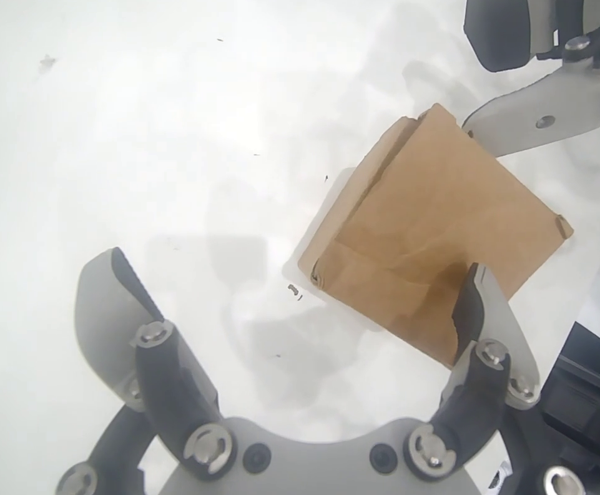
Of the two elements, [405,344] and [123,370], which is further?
[405,344]

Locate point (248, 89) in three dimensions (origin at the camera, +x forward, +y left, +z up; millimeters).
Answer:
(198, 34, 103)

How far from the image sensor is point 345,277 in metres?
0.132

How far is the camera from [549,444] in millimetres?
66

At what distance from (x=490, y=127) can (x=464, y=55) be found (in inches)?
5.79

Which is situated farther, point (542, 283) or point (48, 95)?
point (542, 283)

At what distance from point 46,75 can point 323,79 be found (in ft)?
0.579

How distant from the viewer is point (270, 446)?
0.199 feet

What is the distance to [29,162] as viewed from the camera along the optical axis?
18.8 centimetres

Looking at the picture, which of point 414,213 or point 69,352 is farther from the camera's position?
point 69,352

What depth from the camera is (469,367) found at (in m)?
0.073

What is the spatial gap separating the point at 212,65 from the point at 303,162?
85 millimetres

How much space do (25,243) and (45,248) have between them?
1.3cm

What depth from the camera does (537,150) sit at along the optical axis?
0.698 feet

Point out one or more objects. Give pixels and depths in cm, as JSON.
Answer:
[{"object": "carton", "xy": [437, 216], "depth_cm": 11.7}]

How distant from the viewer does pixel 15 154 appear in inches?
7.39

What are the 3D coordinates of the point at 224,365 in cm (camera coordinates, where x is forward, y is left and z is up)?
(19.5, 4.9, -7.6)

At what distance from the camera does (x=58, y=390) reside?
0.189 meters
